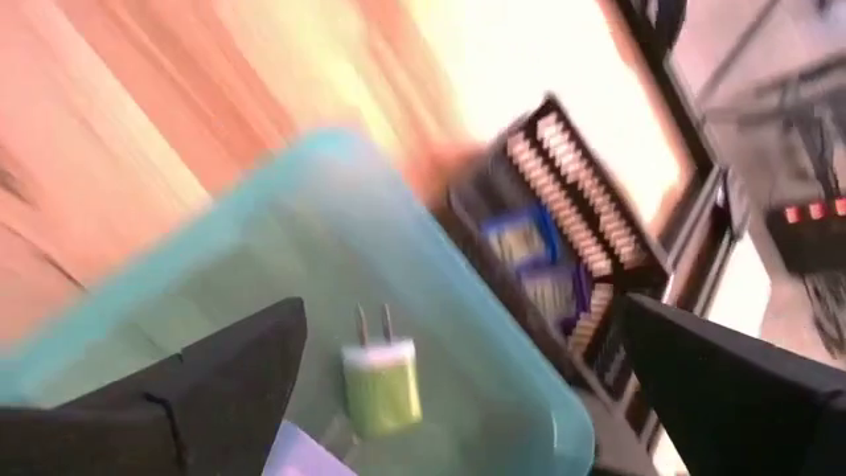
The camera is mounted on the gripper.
Q1. Where does the teal tray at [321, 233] sit, left or right, with respect to the gripper?
(A) left
(B) right
A1. (A) left

Q2. Along the approach vector, what's the offset from the TCP to the teal tray?
(A) 4.7 centimetres
(B) 2.2 centimetres
(C) 10.0 centimetres
(D) 1.0 centimetres
A2. (C) 10.0 centimetres

